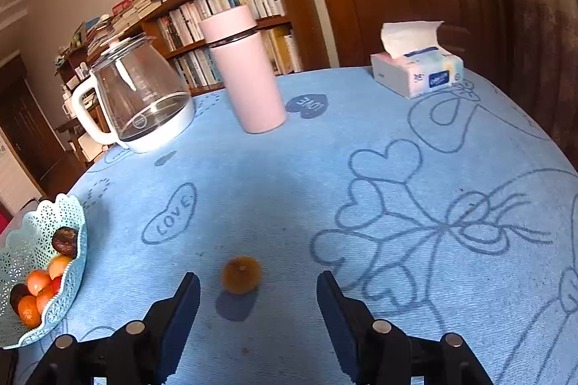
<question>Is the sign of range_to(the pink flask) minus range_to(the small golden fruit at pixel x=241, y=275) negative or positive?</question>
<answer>positive</answer>
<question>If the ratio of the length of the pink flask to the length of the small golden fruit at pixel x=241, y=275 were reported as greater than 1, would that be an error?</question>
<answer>no</answer>
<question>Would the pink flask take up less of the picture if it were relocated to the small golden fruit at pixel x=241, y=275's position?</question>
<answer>no</answer>
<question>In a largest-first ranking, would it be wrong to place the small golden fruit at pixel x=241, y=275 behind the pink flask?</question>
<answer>no</answer>
